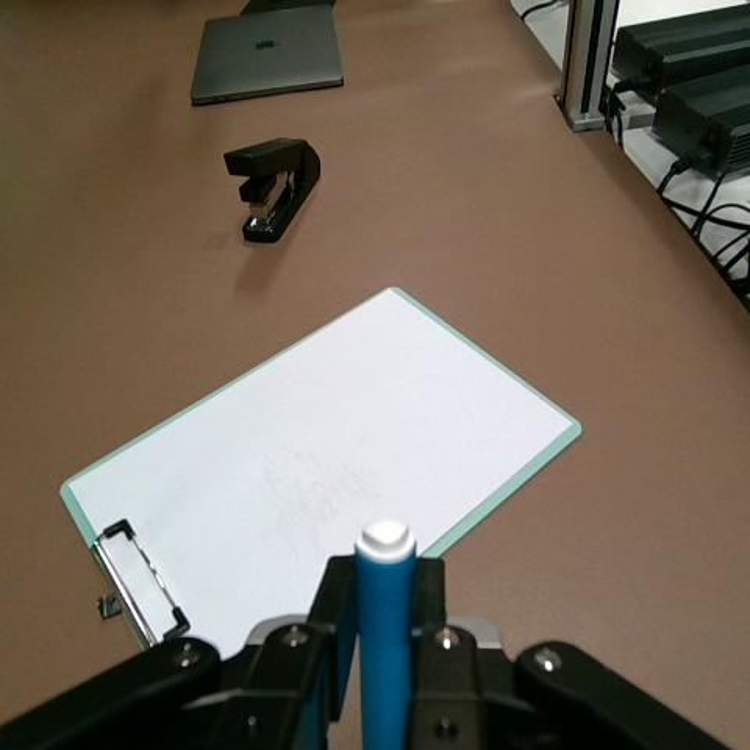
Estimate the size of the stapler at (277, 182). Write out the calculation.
Actual size ≈ 8.4 cm
Endpoints: (267, 141), (288, 226)
Size in pixels = √((288 - 267)² + (226 - 141)²) = 88 px
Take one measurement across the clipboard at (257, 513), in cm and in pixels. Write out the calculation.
Actual size ≈ 30.6 cm
Endpoints: (119, 597), (503, 367)
Size in pixels = √((503 - 119)² + (597 - 367)²) = 448 px
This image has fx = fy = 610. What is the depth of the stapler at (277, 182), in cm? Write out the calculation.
Distance from the camera = focal length · actual size / size in pixels = 610 · 8.4 / 88 = 58.2 cm
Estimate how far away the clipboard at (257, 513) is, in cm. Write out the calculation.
Distance from the camera = focal length · actual size / size in pixels = 610 · 30.6 / 448 = 41.7 cm
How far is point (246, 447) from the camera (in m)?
0.441
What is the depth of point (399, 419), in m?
0.451
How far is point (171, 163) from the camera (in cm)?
72.6
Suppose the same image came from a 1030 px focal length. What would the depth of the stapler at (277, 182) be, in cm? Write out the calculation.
Distance from the camera = focal length · actual size / size in pixels = 1030 · 8.4 / 88 = 98.3 cm
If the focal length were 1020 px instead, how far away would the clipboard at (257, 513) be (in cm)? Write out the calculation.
Distance from the camera = focal length · actual size / size in pixels = 1020 · 30.6 / 448 = 69.7 cm
